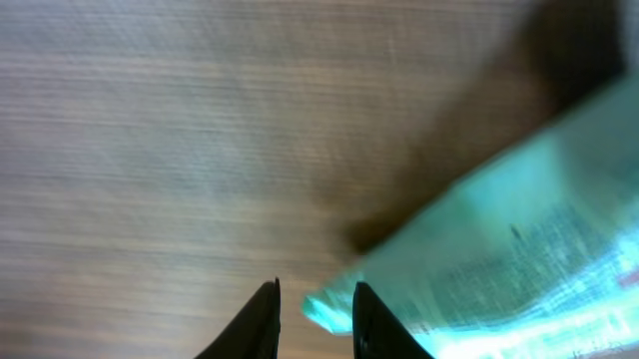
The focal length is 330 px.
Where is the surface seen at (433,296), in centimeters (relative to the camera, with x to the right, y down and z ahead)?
(4.0, 4.0, 10.9)

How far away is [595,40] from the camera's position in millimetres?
76

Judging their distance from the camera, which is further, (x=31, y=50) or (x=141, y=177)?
(x=141, y=177)

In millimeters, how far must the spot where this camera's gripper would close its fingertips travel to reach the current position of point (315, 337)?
75

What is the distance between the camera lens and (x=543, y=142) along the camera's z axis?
0.288 ft

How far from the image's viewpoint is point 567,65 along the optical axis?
0.259 ft

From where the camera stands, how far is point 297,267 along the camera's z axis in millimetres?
129

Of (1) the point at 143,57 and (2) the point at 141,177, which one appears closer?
(1) the point at 143,57

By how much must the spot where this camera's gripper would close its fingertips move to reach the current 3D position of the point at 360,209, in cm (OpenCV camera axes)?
(1.5, -2.4, 1.5)

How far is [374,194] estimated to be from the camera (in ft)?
0.347

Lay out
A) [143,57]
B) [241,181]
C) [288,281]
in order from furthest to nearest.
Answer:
1. [288,281]
2. [241,181]
3. [143,57]

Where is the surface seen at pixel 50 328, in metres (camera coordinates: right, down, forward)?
(-0.144, 0.081, 0.174)

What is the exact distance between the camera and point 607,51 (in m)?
0.077

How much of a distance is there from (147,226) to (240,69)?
0.245 feet

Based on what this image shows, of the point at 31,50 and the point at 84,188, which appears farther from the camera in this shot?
the point at 84,188

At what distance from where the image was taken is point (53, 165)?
0.361 ft

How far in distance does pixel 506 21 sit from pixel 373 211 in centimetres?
6.4

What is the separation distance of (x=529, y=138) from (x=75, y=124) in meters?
0.136

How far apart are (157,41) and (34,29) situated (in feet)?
0.109

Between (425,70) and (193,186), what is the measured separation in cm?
8.2

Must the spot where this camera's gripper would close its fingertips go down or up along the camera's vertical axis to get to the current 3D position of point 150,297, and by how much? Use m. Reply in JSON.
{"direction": "down", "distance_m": 0.021}

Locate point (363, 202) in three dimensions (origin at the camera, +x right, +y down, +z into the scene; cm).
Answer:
(1.6, 0.8, 10.8)

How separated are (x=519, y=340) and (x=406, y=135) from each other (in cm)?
8.6

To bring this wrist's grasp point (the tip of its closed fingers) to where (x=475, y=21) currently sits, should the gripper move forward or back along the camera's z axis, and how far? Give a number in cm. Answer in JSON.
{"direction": "back", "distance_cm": 1.9}

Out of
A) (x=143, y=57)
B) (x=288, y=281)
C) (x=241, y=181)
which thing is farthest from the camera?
(x=288, y=281)

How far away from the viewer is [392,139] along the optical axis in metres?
0.094

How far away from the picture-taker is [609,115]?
8.0cm
